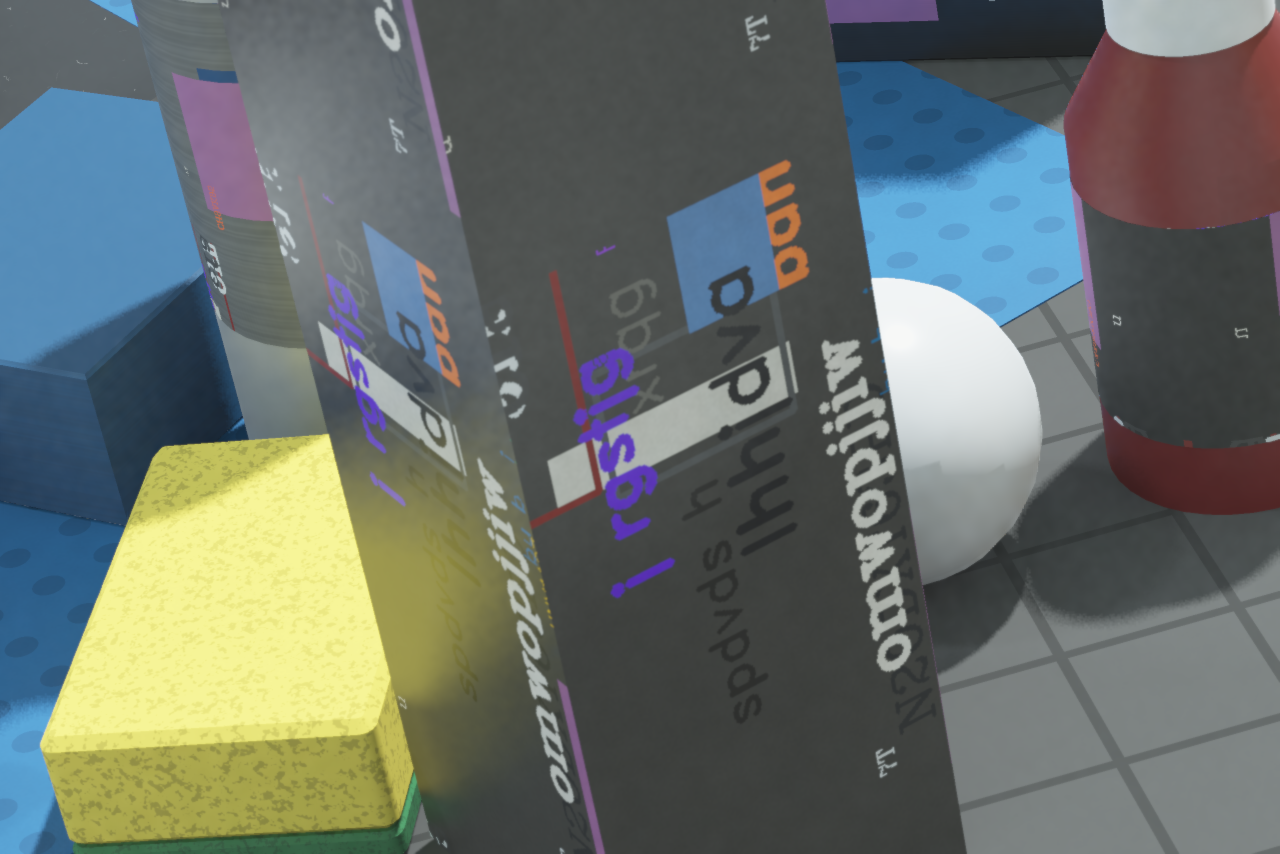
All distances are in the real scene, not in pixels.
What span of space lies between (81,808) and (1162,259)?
8.43 inches

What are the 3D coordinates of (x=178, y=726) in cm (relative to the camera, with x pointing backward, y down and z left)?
(-71.3, 5.2, 7.9)

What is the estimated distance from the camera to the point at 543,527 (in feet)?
2.027

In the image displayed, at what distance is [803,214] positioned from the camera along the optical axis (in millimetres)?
621

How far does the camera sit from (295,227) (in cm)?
64.9

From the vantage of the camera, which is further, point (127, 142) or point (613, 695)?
point (127, 142)

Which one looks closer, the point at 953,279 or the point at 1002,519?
the point at 1002,519

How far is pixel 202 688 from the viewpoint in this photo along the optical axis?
721 millimetres

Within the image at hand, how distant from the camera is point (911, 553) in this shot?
66.1 cm

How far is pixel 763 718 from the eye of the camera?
2.157ft

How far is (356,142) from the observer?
0.610 m

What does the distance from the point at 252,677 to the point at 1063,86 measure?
0.901 feet

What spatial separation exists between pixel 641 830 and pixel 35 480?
22.2cm

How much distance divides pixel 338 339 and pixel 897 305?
0.126 meters

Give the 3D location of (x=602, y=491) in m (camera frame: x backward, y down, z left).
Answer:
(-0.621, 0.010, 0.006)

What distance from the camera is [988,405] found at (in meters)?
0.733

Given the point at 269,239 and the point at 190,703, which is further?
the point at 269,239
